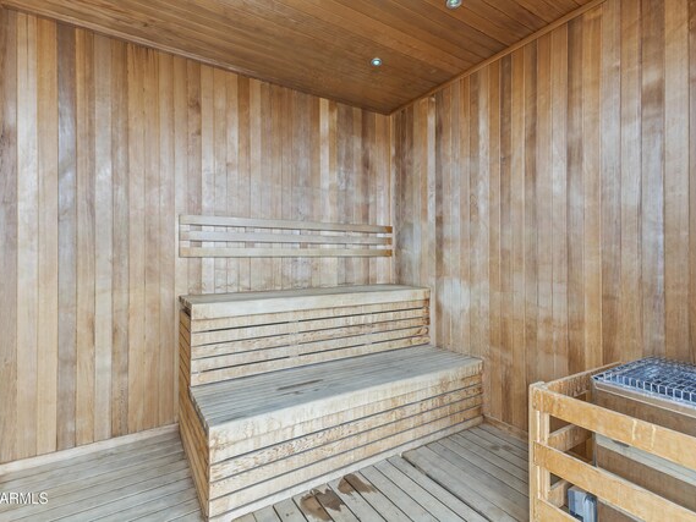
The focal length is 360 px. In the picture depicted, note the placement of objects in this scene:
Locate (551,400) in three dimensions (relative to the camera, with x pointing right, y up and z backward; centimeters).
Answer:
(79, -54, -139)

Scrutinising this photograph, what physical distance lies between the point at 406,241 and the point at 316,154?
107cm

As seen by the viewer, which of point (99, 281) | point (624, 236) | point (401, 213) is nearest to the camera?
point (624, 236)

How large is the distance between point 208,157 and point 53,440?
195 centimetres

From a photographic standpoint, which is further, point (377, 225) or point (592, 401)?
point (377, 225)

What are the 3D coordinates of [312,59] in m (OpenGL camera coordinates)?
(-0.24, 1.36, -2.42)

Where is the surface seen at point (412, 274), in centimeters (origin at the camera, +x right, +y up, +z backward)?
(56, -12, -309)

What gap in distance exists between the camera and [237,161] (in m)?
2.62

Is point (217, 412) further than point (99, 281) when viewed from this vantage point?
No

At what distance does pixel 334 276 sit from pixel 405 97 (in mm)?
1620

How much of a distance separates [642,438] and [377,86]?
2.64m

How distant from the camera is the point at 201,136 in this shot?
2495 millimetres

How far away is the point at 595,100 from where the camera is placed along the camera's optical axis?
1.88 m

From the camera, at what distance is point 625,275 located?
176 centimetres

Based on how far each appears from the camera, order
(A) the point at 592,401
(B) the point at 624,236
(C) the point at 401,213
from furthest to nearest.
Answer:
1. (C) the point at 401,213
2. (B) the point at 624,236
3. (A) the point at 592,401

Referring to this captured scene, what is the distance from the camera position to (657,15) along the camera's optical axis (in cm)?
165

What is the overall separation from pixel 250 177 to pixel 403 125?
145 centimetres

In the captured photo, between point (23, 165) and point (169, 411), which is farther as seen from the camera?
point (169, 411)

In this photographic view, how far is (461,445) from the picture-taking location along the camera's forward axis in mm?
2171

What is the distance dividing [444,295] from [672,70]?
1.77 meters

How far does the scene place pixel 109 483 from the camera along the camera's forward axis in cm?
184

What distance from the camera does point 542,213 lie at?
2124 mm

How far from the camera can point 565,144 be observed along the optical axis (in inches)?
79.4
